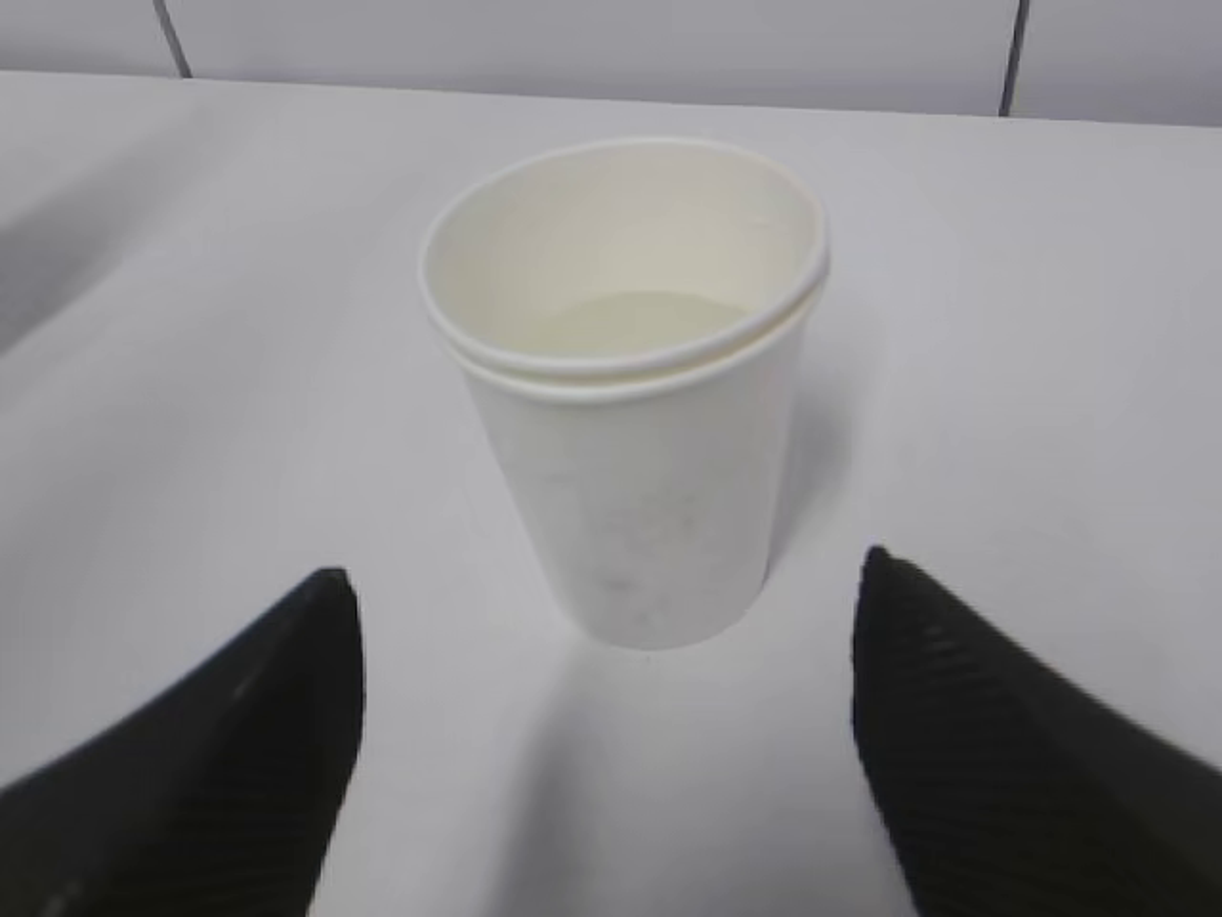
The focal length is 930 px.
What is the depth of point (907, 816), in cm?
9.8
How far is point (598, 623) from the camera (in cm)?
20.1
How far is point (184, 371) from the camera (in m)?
0.300
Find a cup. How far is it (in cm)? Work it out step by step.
Location: (621, 287)
Edge pixels: (575, 149), (765, 571)
Size in the image = √((765 - 575)² + (571 - 149)²) = 463 px
Actual size ≈ 9.7 cm
Depth = focal length · actual size / size in the image = 930 · 9.7 / 463 = 19.5 cm
